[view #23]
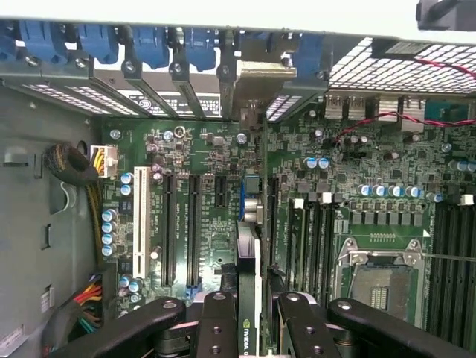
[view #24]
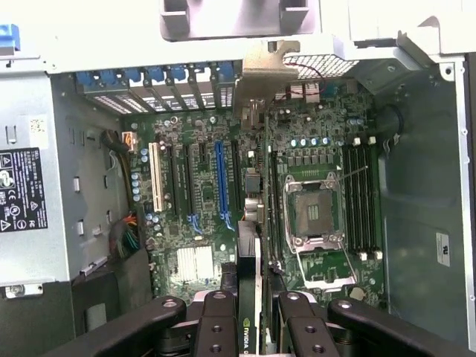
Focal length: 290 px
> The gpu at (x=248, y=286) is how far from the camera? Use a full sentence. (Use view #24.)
From where the picture was taken, the gpu at (x=248, y=286) is about 13.2 cm away.
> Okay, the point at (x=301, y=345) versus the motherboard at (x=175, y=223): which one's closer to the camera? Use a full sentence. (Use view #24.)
Measured from the camera, the closer of the point at (x=301, y=345) and the motherboard at (x=175, y=223) is the point at (x=301, y=345).
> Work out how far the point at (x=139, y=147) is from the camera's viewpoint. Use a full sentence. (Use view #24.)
The z-distance from the camera to the point at (x=139, y=147) is 37.4 cm.
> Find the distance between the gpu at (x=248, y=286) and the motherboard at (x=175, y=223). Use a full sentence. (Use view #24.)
As the crow flies, the gpu at (x=248, y=286) to the motherboard at (x=175, y=223) is 26.0 cm.
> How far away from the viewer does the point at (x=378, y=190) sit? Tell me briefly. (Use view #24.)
The point at (x=378, y=190) sits 38.6 cm from the camera.
